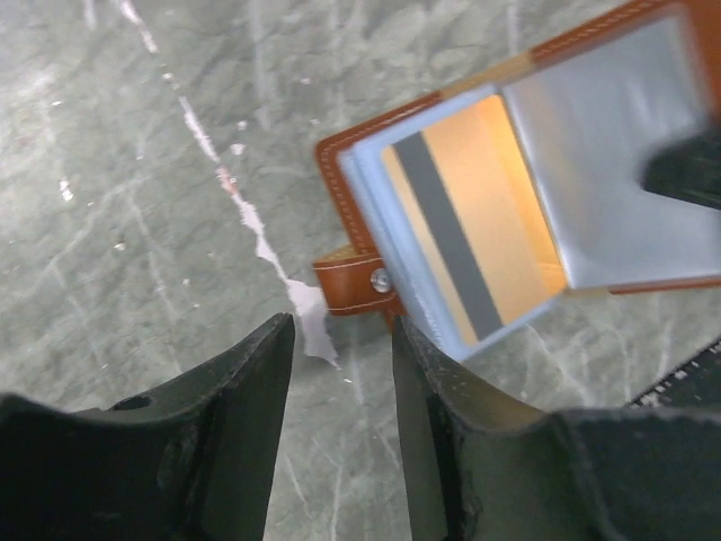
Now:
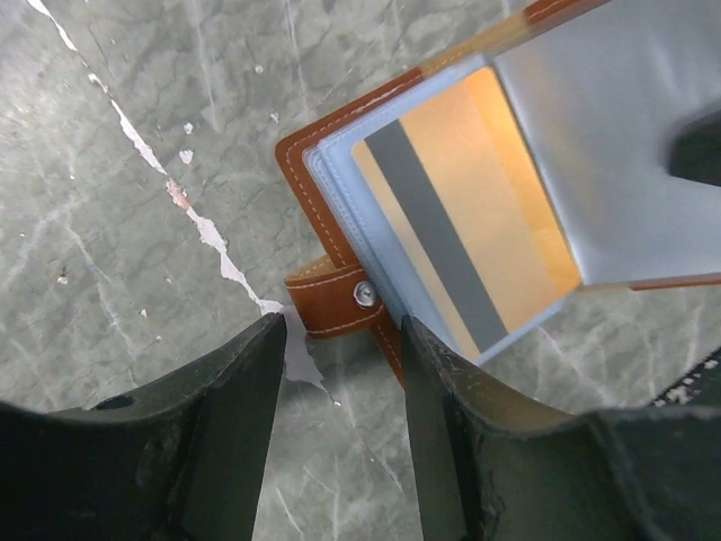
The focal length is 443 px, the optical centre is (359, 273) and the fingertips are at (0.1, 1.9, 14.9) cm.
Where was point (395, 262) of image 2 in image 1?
[411, 255]
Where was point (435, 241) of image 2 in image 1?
[444, 237]
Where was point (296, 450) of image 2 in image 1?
[308, 422]
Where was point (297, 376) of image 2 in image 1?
[314, 352]
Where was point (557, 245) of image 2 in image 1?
[548, 251]
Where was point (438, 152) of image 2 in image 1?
[453, 161]
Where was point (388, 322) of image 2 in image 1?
[398, 309]
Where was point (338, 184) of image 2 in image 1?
[367, 181]
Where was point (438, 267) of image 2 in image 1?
[447, 262]
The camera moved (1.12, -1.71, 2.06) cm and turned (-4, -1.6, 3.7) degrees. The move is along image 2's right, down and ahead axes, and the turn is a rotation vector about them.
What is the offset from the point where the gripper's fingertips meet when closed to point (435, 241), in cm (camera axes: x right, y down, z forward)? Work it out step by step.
In image 1: (444, 237)
Lens distortion: small
Corrected for the turn = (444, 237) rotated by (4, 1.6, -3.7) degrees = (454, 199)
Shift in y = 199 − 241 = -42 px
Pixels from centre = 199 − 273 = -74 px
Depth = (focal length × move down − pixels from centre × move ahead) ÷ shift = (443 × (-1.71) − (-74) × 2.06) ÷ (-42) = (-757.53 − (-152.44)) ÷ (-42) = -605.09 ÷ (-42) = 14.4 cm
Right of the camera = (x − centre x) × depth ÷ focal length = (435 − 359) × 14.4 ÷ 443 = 2.5 cm
Down from the camera = (y − centre y) × depth ÷ focal length = (241 − 273) × 14.4 ÷ 443 = -1.0 cm
Offset = (right, down, depth) − fingertips = (2.5, -1.0, 14.4) − (0.1, 1.9, 14.9) = (2.4, -2.9, -0.5) cm
If I closed now, would that point be between the fingertips? no
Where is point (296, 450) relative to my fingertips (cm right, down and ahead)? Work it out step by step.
In image 1: (308, 422)
Lens distortion: small
Corrected for the turn = (308, 422) rotated by (4, 1.6, -3.7) degrees = (330, 390)
Shift in y = 390 − 450 = -60 px
Pixels from centre = 390 − 273 = 117 px
Depth = (focal length × move down − pixels from centre × move ahead) ÷ shift = (443 × (-1.71) − 117 × 2.06) ÷ (-60) = (-757.53 − 241.02) ÷ (-60) = -998.55 ÷ (-60) = 16.6 cm
Right of the camera = (x − centre x) × depth ÷ focal length = (296 − 359) × 16.6 ÷ 443 = -2.4 cm
Down from the camera = (y − centre y) × depth ÷ focal length = (450 − 273) × 16.6 ÷ 443 = 6.6 cm
Offset = (right, down, depth) − fingertips = (-2.4, 6.6, 16.6) − (0.1, 1.9, 14.9) = (-2.5, 4.7, 1.7) cm
If I closed now, would that point be between the fingertips? no
